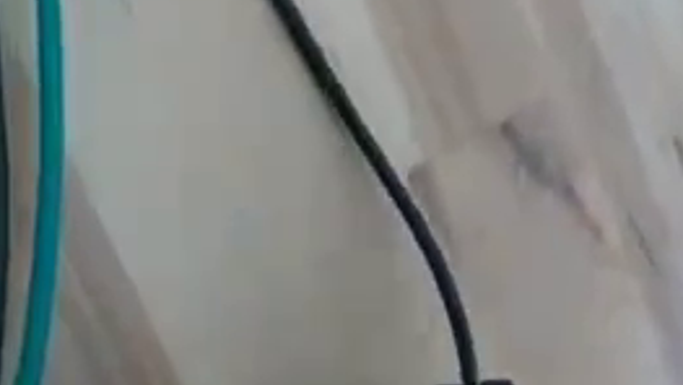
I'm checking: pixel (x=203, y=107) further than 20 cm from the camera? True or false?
false
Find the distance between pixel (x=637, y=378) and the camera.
Approximately 15 cm.
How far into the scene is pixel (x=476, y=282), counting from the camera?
13 cm from the camera.
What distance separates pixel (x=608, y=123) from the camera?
15 cm, roughly.
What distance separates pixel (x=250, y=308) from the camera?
Pixel (x=250, y=308) sits about 10 cm away.
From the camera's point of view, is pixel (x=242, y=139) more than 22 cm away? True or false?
false
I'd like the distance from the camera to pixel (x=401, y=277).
Its depth is about 12 cm.
